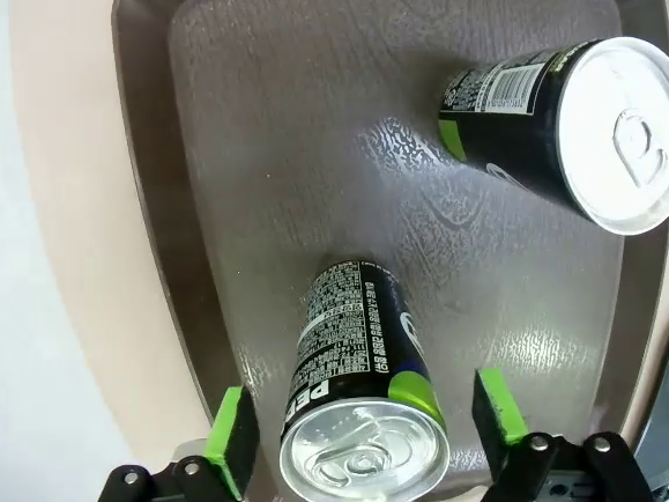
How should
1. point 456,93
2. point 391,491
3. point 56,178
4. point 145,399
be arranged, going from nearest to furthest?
point 391,491
point 456,93
point 56,178
point 145,399

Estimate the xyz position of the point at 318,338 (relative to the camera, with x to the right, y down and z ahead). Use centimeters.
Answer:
(-0.6, 3.1, 14.7)

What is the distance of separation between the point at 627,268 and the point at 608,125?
189mm

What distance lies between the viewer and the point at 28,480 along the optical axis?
297 mm

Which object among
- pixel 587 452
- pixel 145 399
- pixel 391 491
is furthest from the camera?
pixel 145 399

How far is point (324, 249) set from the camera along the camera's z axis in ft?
0.709

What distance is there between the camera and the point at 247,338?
234mm

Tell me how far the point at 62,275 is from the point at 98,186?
0.065m

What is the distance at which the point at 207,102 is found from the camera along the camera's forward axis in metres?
0.189

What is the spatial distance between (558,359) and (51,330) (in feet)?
1.126

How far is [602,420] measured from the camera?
0.855 ft

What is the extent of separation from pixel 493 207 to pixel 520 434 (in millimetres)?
140

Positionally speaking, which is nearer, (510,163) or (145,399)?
(510,163)

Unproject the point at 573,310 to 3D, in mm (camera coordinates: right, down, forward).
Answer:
(152, 36, 233)

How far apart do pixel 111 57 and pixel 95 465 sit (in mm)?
309

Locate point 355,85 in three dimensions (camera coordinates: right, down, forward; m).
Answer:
(0.009, -0.079, 0.188)

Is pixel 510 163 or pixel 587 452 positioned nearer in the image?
pixel 587 452

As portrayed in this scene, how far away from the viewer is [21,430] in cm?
27.0

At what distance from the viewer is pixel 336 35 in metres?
0.180

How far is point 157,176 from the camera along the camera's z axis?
185mm

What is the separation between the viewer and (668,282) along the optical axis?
0.232 m

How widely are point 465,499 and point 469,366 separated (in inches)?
5.44

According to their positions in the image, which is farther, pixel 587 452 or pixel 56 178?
pixel 56 178
